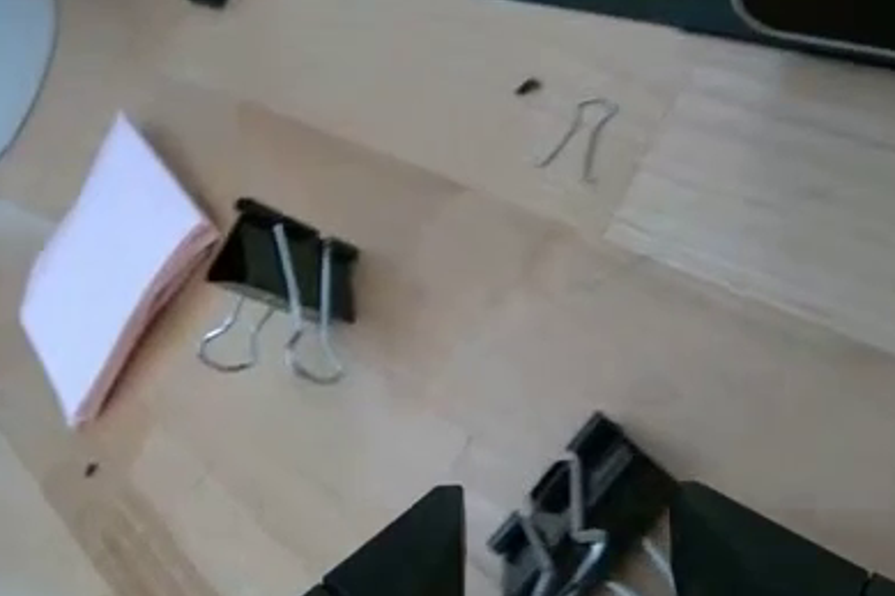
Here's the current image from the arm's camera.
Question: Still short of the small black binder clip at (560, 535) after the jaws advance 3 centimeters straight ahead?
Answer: nope

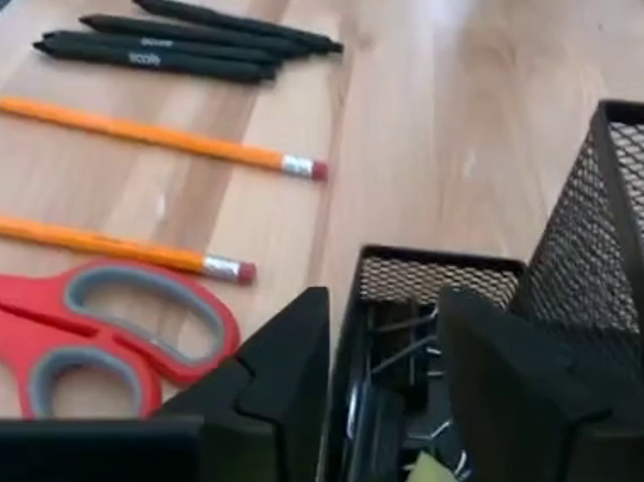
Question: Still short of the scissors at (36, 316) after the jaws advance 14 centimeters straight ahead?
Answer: nope

